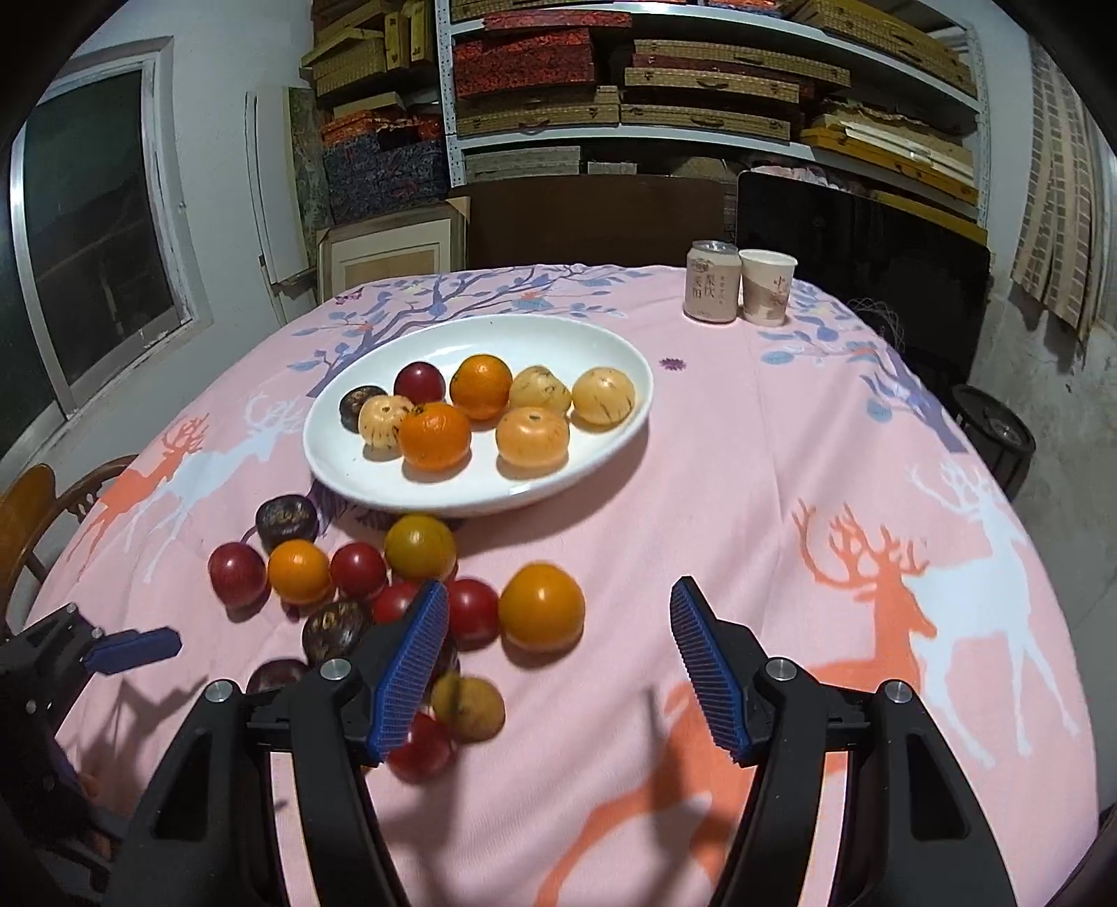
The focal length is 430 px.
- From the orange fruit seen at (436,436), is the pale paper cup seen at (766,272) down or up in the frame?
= up
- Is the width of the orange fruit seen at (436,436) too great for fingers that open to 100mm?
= No
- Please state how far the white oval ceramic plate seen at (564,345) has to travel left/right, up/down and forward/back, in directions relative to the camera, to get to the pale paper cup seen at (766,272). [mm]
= right 229, then up 114, then forward 36
